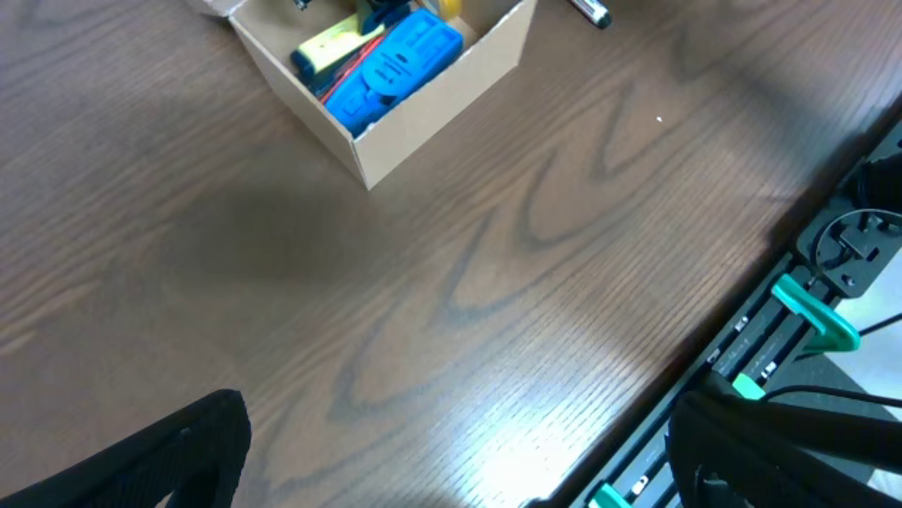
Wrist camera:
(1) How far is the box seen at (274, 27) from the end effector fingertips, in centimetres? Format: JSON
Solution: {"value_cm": 37.6}
